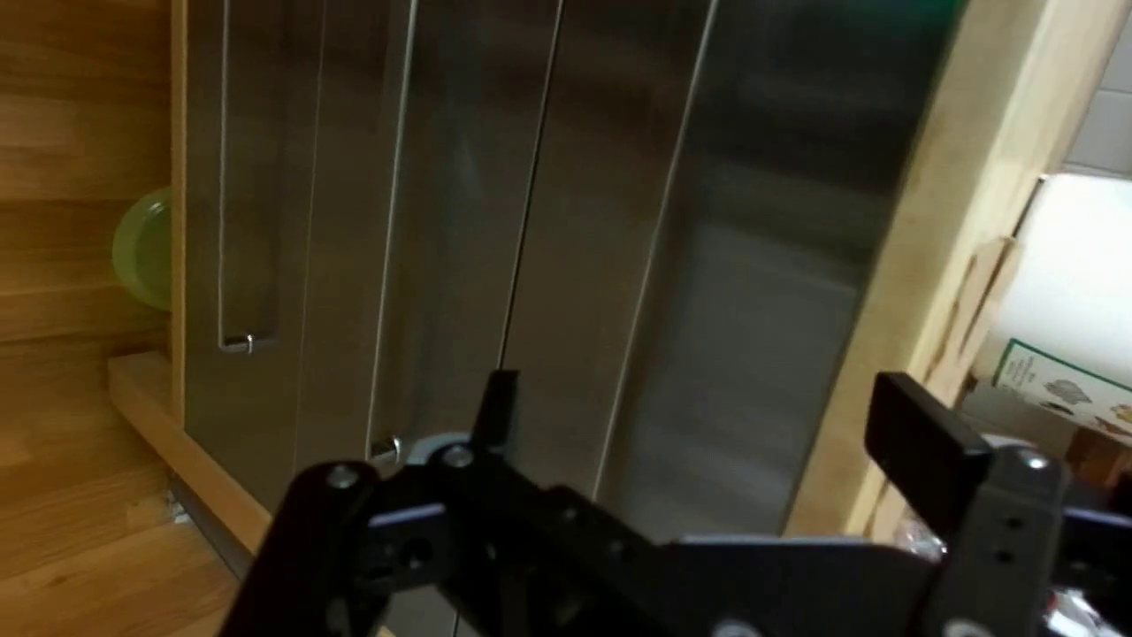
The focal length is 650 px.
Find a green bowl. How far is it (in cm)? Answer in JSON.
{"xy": [147, 248], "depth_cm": 84.2}
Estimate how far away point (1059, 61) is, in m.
0.254
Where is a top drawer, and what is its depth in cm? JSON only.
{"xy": [770, 293], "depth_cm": 28.0}
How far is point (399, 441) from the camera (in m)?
0.479
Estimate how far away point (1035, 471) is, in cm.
11.1
